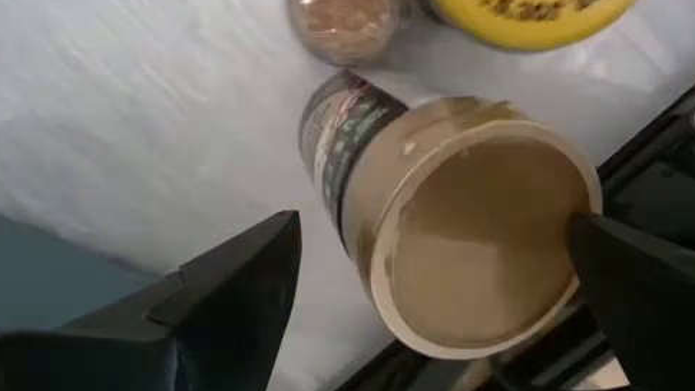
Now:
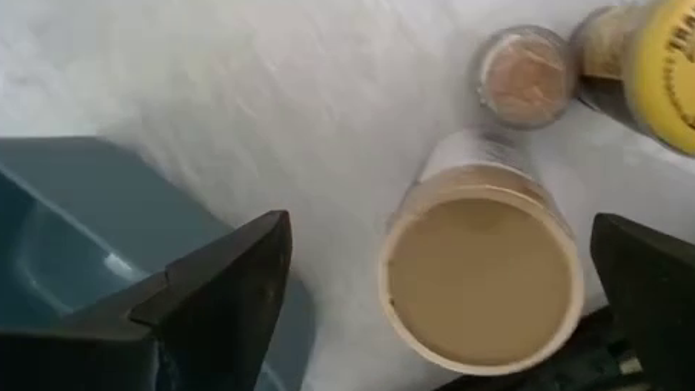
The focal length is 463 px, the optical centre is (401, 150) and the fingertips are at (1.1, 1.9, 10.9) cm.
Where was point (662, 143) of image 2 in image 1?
[477, 41]
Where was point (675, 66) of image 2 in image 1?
out of view
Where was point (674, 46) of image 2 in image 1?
out of view
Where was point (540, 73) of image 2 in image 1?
out of view
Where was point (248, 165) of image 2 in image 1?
[89, 172]
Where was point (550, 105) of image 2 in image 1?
[381, 29]
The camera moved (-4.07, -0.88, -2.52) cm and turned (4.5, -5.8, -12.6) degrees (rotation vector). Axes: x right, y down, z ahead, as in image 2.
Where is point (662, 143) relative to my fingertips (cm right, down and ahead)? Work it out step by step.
Match in image 1: (477, 41)
Lens distortion: small
With the camera's turn undone = (477, 41) rotated by (-4.5, 5.8, 12.6) degrees = (543, 101)
Disparity in x = 543 − 662 = -119 px
Pixels from centre = 543 − 401 = 142 px
Depth = (focal length × move right − pixels from centre × move ahead) ÷ disparity = (463 × (-4.07) − 142 × (-2.52)) ÷ (-119) = (-1884.41 − (-357.84)) ÷ (-119) = -1526.57 ÷ (-119) = 12.8 cm
Right of the camera = (x − centre x) × depth ÷ focal length = (662 − 401) × 12.8 ÷ 463 = 7.2 cm
Down from the camera = (y − centre y) × depth ÷ focal length = (143 − 150) × 12.8 ÷ 463 = -0.2 cm
From the fingertips = (right, down, depth) − fingertips = (7.2, -0.2, 12.8) − (1.1, 1.9, 10.9) = (6.1, -2.1, 1.9) cm
Would closing now pinch that exact spot? no
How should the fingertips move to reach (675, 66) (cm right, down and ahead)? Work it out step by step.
Match in image 1: out of view, so can't triangulate
Depth ≈ 11.5 cm
Right of the camera = (x − centre x) × depth ÷ focal length = (675 − 401) × 11.5 ÷ 463 = 6.8 cm
Down from the camera = (y − centre y) × depth ÷ focal length = (66 − 150) × 11.5 ÷ 463 = -2.1 cm
From the fingertips = (right, down, depth) − fingertips = (6.8, -2.1, 11.5) − (1.1, 1.9, 10.9) = (5.7, -4.0, 0.6) cm
Would closing now pinch that exact spot? no
